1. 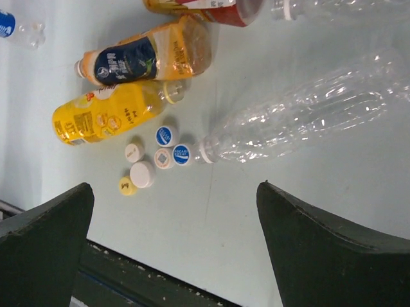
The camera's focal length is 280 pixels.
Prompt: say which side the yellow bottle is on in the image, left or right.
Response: Left.

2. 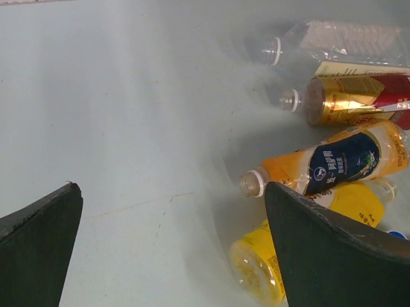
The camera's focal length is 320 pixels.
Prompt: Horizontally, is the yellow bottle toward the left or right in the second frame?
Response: Right.

